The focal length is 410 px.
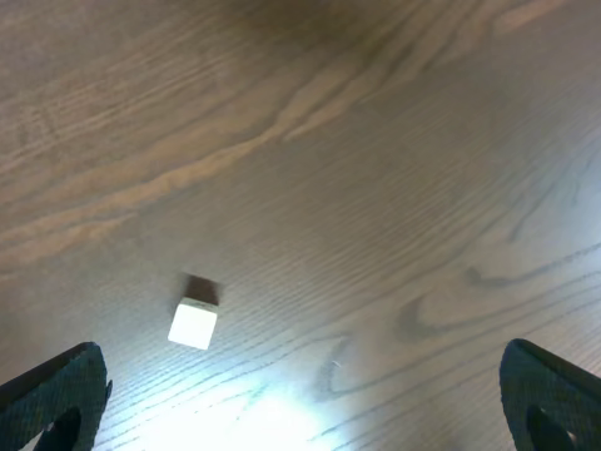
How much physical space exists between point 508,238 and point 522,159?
0.251 feet

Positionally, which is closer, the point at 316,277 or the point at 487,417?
the point at 316,277

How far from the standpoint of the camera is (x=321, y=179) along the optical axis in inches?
14.13

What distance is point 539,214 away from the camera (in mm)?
389

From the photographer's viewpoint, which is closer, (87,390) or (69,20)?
(87,390)

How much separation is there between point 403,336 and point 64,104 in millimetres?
352

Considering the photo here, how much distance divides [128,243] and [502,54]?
38.2 cm

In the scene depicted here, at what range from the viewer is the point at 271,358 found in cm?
35.4

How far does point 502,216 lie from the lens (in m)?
0.38

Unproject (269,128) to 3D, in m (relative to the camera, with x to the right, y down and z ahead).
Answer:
(-0.027, -0.084, 0.352)

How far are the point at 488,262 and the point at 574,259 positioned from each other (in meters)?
0.09

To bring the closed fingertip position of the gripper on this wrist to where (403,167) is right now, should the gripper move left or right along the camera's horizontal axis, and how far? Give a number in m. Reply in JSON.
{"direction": "right", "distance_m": 0.095}

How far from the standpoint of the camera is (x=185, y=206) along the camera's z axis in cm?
34.2

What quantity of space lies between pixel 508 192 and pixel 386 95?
0.487 feet

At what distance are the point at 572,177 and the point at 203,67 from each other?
0.36 meters

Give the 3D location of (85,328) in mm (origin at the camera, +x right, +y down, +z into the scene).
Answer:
(-177, 85, 332)

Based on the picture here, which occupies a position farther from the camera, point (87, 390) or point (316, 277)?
point (316, 277)

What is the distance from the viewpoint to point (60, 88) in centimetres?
32.8

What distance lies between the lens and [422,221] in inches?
14.67

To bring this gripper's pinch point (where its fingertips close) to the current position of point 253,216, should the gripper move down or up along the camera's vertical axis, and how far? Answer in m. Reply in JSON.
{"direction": "up", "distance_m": 0.043}

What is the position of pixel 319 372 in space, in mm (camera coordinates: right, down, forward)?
(17, 130, 360)

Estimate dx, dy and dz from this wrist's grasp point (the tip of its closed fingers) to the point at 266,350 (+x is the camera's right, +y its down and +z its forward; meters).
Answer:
(-0.029, 0.074, 0.258)

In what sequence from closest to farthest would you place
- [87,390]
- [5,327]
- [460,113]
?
1. [87,390]
2. [5,327]
3. [460,113]

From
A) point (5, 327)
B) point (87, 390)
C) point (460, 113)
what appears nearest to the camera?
point (87, 390)

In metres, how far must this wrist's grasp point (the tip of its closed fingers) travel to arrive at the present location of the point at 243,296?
0.26

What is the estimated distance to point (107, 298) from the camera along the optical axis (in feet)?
1.09

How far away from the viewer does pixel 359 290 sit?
0.36m
